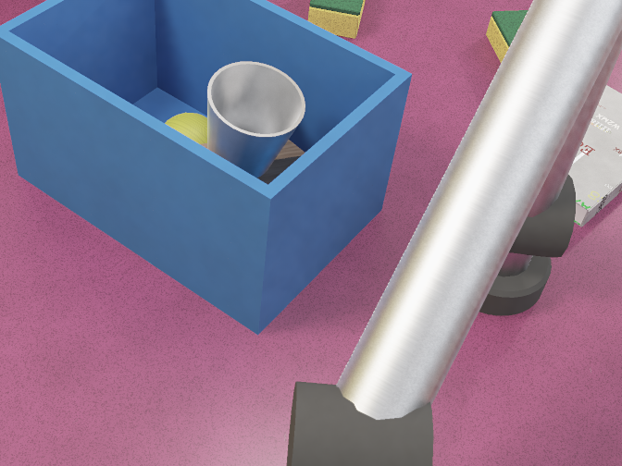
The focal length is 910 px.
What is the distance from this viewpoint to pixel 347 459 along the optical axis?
525 millimetres

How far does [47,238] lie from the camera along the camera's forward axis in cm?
84.3

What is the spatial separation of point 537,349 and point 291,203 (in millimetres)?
273

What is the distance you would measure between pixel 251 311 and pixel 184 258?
7.6cm

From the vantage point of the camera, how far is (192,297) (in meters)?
0.813

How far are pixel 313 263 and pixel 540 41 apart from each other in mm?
331

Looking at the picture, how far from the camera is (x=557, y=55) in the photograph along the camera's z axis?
550 millimetres

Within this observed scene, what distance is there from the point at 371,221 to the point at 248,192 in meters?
0.244

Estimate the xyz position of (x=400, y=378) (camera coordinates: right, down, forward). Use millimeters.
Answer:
(53, 86, 537)

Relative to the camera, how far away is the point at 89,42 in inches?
34.10

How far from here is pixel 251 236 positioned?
71.0cm

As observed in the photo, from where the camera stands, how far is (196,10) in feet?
2.912

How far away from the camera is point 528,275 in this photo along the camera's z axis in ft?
2.699

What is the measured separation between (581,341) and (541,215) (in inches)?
5.41

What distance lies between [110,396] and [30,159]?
0.844 feet

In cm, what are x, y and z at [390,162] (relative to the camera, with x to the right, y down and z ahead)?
(7.4, -6.6, 85.6)

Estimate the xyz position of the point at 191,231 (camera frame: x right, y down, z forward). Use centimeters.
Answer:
(-10.0, -0.1, 76.0)

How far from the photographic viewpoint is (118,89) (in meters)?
0.942
